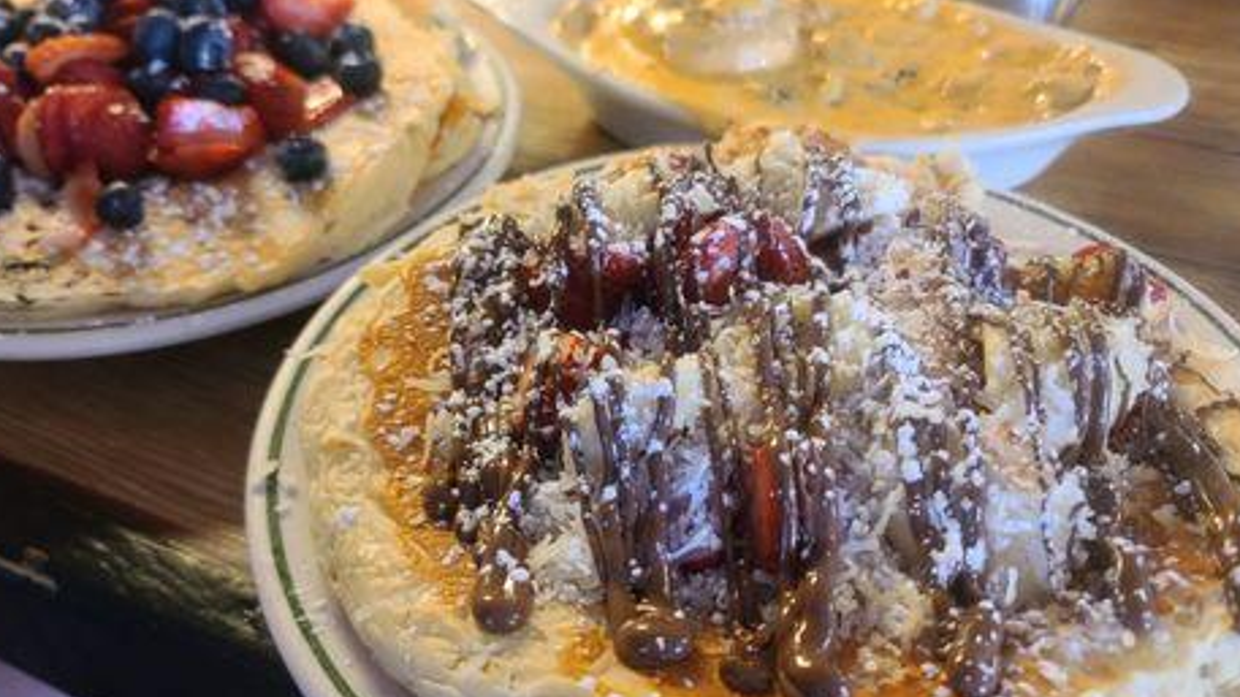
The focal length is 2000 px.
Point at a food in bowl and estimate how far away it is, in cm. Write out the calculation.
Location: (828, 52)
Edges: (557, 25), (1111, 85)
Size in pixels = sqrt((1111 - 557)^2 + (85 - 25)^2) = 557 px
Actual size ≈ 18.7 cm
Distance = focal length * actual size / size in pixels = 2000 * 18.7 / 557 = 67.1 cm
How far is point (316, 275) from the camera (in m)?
0.583
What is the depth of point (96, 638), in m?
0.527
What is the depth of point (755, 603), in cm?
45.2
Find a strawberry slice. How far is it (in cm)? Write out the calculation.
Location: (88, 131)
Edges: (20, 128), (150, 134)
Size in pixels = sqrt((150 - 20)^2 + (134 - 128)^2) = 130 px
Actual size ≈ 4.0 cm
Distance = focal length * actual size / size in pixels = 2000 * 4.0 / 130 = 61.5 cm
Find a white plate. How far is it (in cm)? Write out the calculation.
Location: (983, 150)
Edges: (500, 14), (1173, 112)
Size in pixels = sqrt((1173 - 500)^2 + (112 - 14)^2) = 680 px
Actual size ≈ 21.2 cm
Distance = focal length * actual size / size in pixels = 2000 * 21.2 / 680 = 62.4 cm
